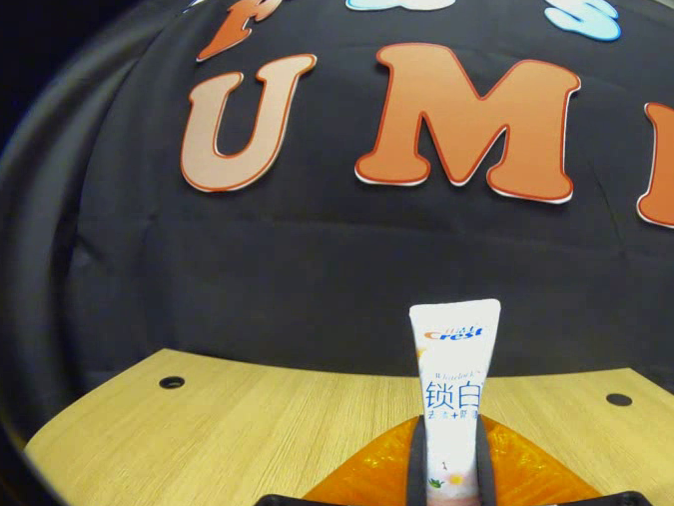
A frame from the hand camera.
Q1. Pick the farther one: the point at [204, 363] or the point at [552, 102].
A1. The point at [204, 363].

Q2. I'd like the distance from the camera to the point at [248, 100].
A2. 54.6 cm.

Q3. Is the point at [379, 373] nearer than 30 cm to the camera or not? Reply YES or NO.
A3. NO.

Q4. what is distance of the point at [325, 419] to the camera
A4. 43.5 cm.

Q5. how far away is the point at [472, 315] from the camera in this shot
A5. 12.4 cm.

Q6. Please report the distance between the lens and the point at [606, 213].
A6. 42.8 cm.

